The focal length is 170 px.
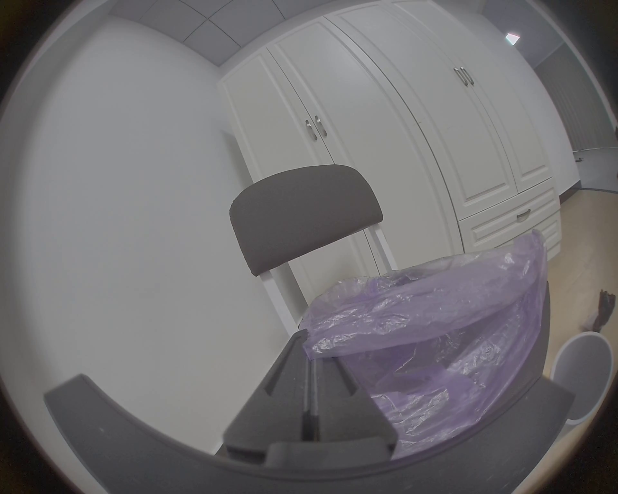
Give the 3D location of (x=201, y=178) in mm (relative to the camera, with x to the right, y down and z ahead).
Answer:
(-572, -365, 752)

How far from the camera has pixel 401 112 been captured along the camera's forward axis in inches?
20.24

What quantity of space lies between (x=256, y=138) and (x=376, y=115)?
1.881ft

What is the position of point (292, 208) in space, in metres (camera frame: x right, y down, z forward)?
(-0.037, -0.087, 0.364)

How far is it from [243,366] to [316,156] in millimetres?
963

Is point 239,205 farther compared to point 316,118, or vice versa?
point 316,118

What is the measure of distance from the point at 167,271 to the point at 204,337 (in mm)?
276

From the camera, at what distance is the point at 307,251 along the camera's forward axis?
0.37 meters

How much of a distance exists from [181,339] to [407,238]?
93.6 centimetres

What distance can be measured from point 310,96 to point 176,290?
0.98 metres

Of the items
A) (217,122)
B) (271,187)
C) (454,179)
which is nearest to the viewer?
(271,187)

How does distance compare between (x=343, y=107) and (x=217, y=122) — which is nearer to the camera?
(x=343, y=107)

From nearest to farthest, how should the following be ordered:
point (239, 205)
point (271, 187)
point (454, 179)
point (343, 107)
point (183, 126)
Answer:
point (239, 205)
point (271, 187)
point (454, 179)
point (343, 107)
point (183, 126)

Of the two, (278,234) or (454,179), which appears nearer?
(278,234)

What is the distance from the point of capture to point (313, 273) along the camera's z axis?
2.646 ft

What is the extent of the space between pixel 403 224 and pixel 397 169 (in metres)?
0.22

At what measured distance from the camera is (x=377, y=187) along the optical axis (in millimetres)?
629

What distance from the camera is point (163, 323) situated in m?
0.40

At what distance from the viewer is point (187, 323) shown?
47.8cm

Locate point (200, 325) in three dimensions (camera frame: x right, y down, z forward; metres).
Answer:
(-0.403, 0.290, 0.515)

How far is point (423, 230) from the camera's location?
608 millimetres

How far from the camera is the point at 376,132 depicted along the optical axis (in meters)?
0.57

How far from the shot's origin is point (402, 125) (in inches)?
20.88
